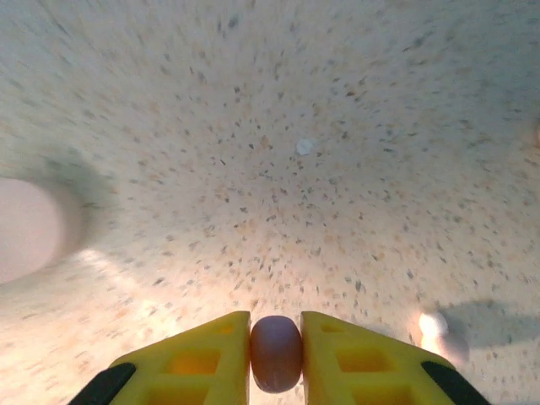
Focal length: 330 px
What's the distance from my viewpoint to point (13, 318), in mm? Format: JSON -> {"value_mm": 157}
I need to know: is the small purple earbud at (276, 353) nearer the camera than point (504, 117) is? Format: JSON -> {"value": true}
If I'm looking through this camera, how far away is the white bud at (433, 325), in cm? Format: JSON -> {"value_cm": 15.6}
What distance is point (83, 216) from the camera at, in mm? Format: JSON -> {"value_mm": 154}
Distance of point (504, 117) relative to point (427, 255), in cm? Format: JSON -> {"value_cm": 7.5}
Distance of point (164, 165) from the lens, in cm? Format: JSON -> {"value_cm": 15.3}
